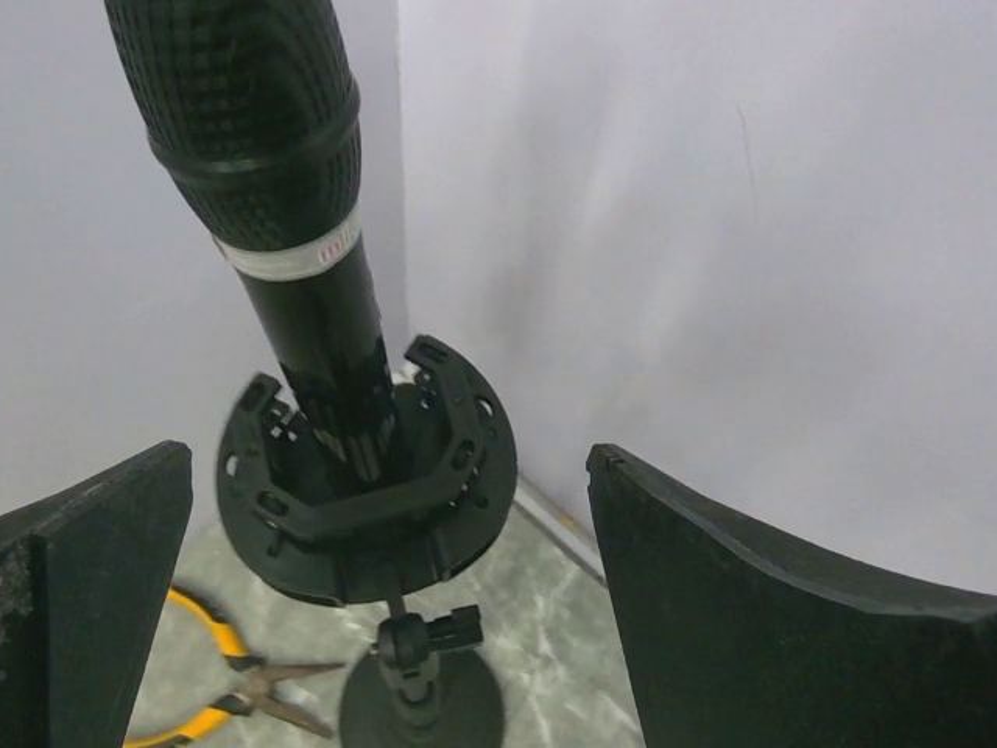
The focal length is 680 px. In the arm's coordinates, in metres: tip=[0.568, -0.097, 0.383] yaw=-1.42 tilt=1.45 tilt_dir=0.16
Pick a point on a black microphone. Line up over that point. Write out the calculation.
Black microphone: pixel (268, 170)
Spot straight below the gripper: (412, 578)
Offset right in the image ≈ -0.020 m
Offset up in the image ≈ 0.040 m
Image right, in the arm's axes = (cos(yaw), sin(yaw)) = (cos(-1.42), sin(-1.42)) = (0.150, -0.989)
Image up, in the arm's axes = (-sin(yaw), cos(yaw)) = (0.989, 0.150)
Move = offset right · image right + offset up · image up = -0.020 · (0.150, -0.989) + 0.040 · (0.989, 0.150) = (0.037, 0.026) m
New position = tip + move = (0.568, -0.097) + (0.037, 0.026) = (0.605, -0.071) m
Distance to move = √(0.037² + 0.026²) = 0.045 m
Lined up already (within 0.02 m)? 0.045 ≥ 0.02, so no
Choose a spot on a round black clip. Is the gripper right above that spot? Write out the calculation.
Round black clip: pixel (368, 476)
Spot straight below the gripper: (412, 578)
Offset right in the image ≈ -0.016 m
Offset up in the image ≈ 0.035 m
Image right, in the arm's axes = (cos(yaw), sin(yaw)) = (cos(-1.42), sin(-1.42)) = (0.150, -0.989)
Image up, in the arm's axes = (-sin(yaw), cos(yaw)) = (0.989, 0.150)
Move = offset right · image right + offset up · image up = -0.016 · (0.150, -0.989) + 0.035 · (0.989, 0.150) = (0.032, 0.021) m
New position = tip + move = (0.568, -0.097) + (0.032, 0.021) = (0.600, -0.076) m
Distance to move = √(0.032² + 0.021²) = 0.038 m
Lined up (within 0.02 m)? 0.038 ≥ 0.02, so no
